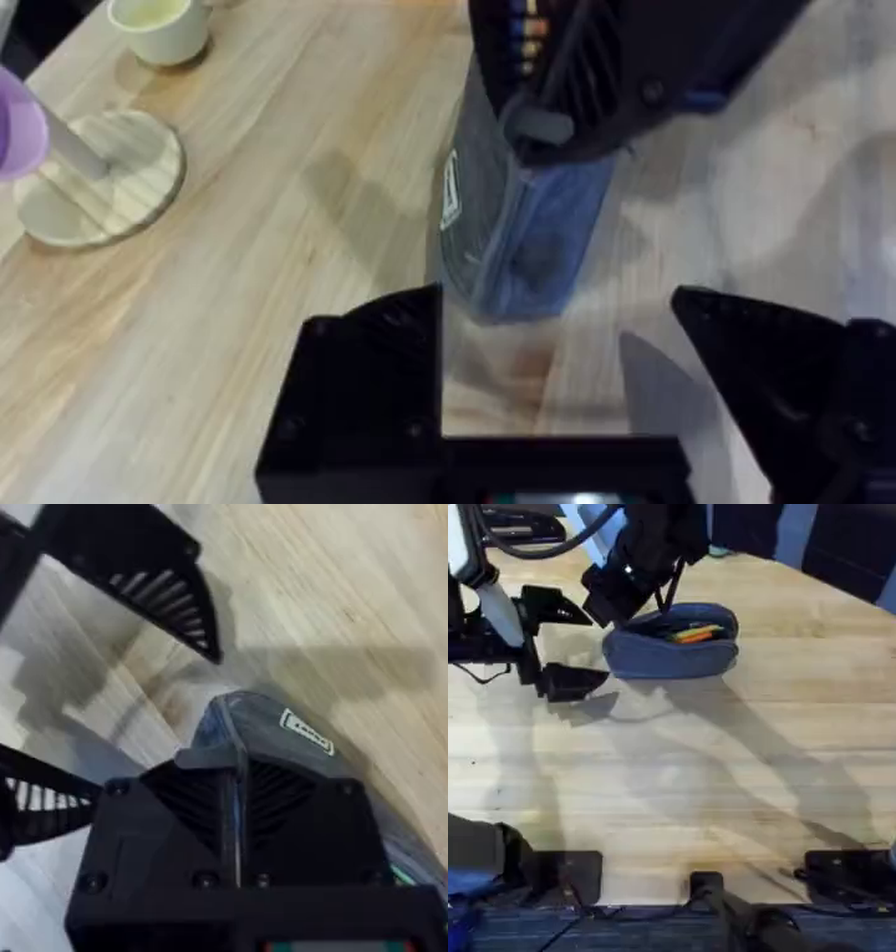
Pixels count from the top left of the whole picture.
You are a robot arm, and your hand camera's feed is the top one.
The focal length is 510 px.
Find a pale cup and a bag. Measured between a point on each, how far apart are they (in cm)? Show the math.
Pale cup: pixel (159, 25), depth ~ 33.1 cm
Bag: pixel (521, 240), depth ~ 22.2 cm
Difference across the image ~ 26.2 cm
Depth difference = 33.1 - 22.2 = 10.9 cm
Straight-line distance = sqrt(difference across the image**2 + depth difference**2) = sqrt(26.2**2 + 10.9**2) = 28.4 cm
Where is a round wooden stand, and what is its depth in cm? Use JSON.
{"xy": [103, 177], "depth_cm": 31.4}
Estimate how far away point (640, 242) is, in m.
0.29
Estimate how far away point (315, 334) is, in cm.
15.6
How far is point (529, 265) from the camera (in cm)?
23.3
